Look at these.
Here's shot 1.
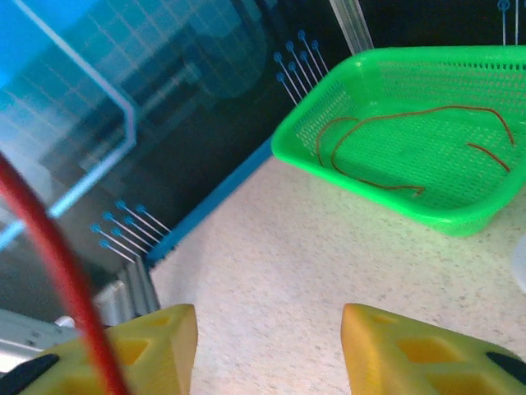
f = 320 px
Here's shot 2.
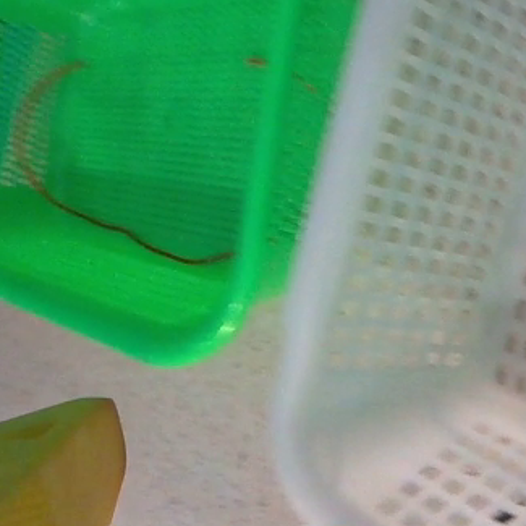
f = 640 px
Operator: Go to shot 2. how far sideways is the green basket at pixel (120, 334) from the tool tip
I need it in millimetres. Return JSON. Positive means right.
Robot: {"right_mm": -117}
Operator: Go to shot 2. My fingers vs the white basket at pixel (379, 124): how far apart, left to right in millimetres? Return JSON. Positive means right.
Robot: {"right_mm": 9}
